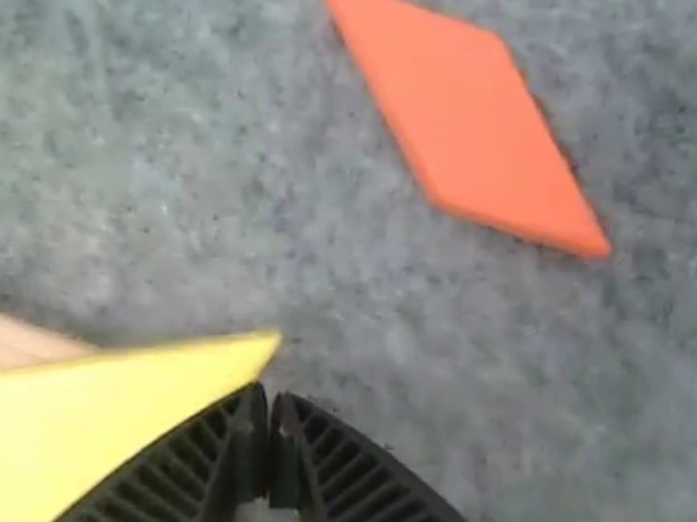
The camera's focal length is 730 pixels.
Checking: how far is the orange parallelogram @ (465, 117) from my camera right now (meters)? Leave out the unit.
0.144
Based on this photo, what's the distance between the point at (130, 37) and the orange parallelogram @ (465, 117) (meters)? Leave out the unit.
0.068
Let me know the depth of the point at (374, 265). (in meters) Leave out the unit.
0.147
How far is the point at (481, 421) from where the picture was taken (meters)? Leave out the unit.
0.148
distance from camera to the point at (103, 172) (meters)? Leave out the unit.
0.142
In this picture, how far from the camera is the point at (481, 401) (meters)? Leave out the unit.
0.148
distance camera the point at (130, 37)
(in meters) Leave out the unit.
0.145
